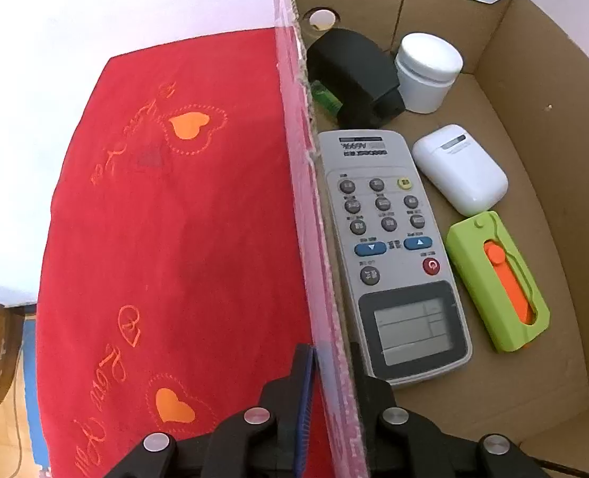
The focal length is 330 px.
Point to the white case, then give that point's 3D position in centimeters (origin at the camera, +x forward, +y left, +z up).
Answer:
[461,168], at (20.4, -11.7, 5.1)

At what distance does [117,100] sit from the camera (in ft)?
0.769

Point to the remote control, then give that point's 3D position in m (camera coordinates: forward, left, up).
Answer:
[392,253], at (0.182, -0.056, -0.008)

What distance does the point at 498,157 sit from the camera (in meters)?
0.243

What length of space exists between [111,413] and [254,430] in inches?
5.42

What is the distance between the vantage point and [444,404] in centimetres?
15.9

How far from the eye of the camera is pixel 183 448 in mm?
66

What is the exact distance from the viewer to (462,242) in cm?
18.6

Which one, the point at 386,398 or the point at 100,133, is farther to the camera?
the point at 100,133

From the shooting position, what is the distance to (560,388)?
0.159 meters

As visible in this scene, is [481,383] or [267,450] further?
[481,383]

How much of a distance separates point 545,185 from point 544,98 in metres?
0.078

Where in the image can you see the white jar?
[428,71]

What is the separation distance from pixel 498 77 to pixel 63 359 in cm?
42.9

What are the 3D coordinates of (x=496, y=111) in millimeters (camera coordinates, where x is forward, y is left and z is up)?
(260, -197, 130)

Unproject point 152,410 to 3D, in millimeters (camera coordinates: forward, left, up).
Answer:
(151, 81, -94)

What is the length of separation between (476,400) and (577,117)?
226 millimetres

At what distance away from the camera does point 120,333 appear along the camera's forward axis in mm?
166

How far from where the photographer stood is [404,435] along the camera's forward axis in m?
0.064

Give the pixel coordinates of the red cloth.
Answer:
[183,242]

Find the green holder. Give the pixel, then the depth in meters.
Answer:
[499,282], 0.176 meters

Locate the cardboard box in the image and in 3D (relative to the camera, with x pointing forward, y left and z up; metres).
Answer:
(570,168), at (0.187, -0.218, 0.060)

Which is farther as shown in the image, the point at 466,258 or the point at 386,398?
the point at 466,258
